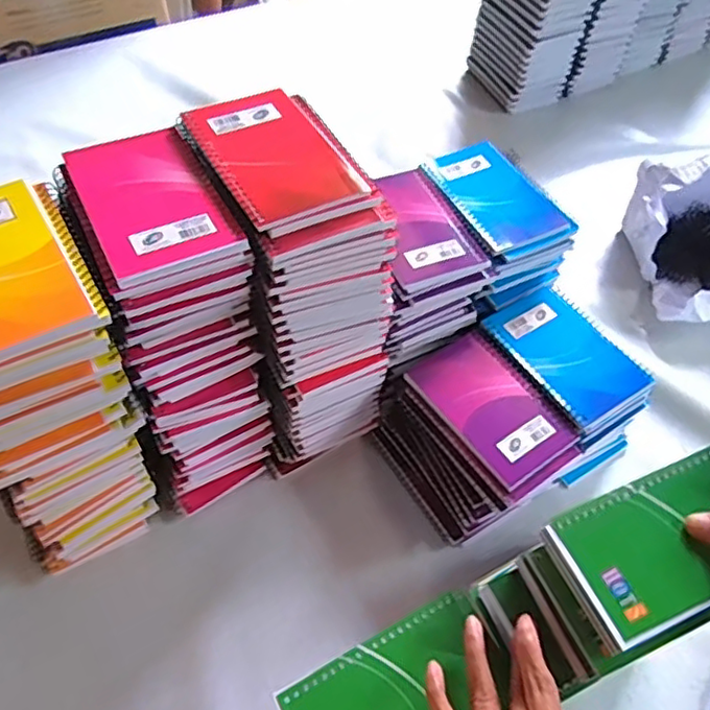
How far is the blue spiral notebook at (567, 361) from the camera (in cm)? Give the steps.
Endpoints: (517, 301), (625, 414)
Real size ≈ 13.7 cm
Apparent size = sqrt((625 - 517)^2 + (414 - 301)^2) = 156 px
Focal length ≈ 650 px
Distance from the camera = focal length * real size / apparent size = 650 * 13.7 / 156 = 57.1 cm
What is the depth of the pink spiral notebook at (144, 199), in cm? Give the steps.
Endpoints: (124, 138), (186, 269)
Real size ≈ 9.4 cm
Apparent size = sqrt((186 - 124)^2 + (269 - 138)^2) = 145 px
Distance from the camera = focal length * real size / apparent size = 650 * 9.4 / 145 = 42.1 cm
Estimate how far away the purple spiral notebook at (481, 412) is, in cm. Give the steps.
Endpoints: (434, 353), (547, 466)
Real size ≈ 13.3 cm
Apparent size = sqrt((547 - 434)^2 + (466 - 353)^2) = 160 px
Distance from the camera = focal length * real size / apparent size = 650 * 13.3 / 160 = 54.0 cm
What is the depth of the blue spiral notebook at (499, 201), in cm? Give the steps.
Endpoints: (423, 165), (577, 229)
Real size ≈ 15.6 cm
Apparent size = sqrt((577 - 423)^2 + (229 - 165)^2) = 167 px
Distance from the camera = focal length * real size / apparent size = 650 * 15.6 / 167 = 60.7 cm
